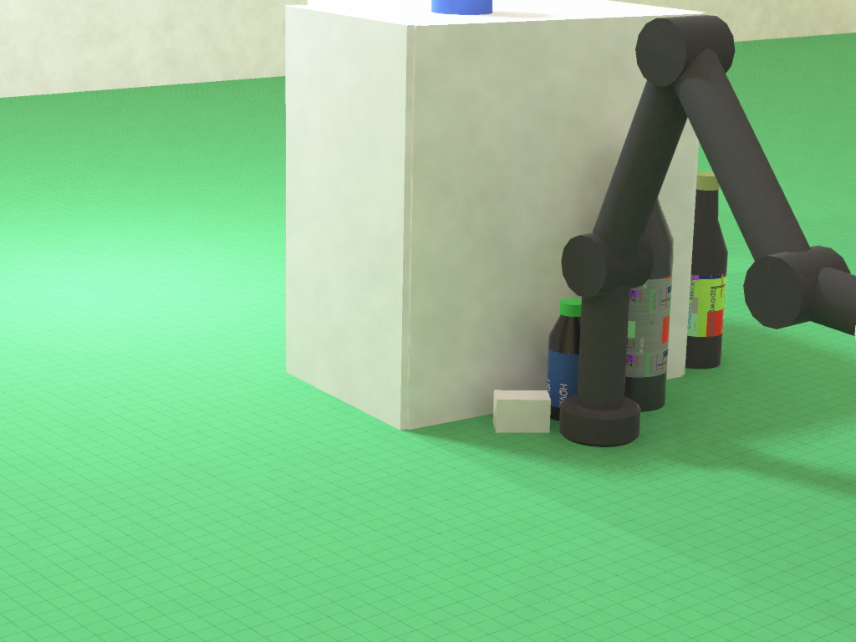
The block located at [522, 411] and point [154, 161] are 1.7 m apart.
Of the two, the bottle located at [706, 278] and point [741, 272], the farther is point [741, 272].
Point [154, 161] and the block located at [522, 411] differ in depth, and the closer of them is the block located at [522, 411].
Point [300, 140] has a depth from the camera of 1.9 m.
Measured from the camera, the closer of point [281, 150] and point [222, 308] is point [222, 308].
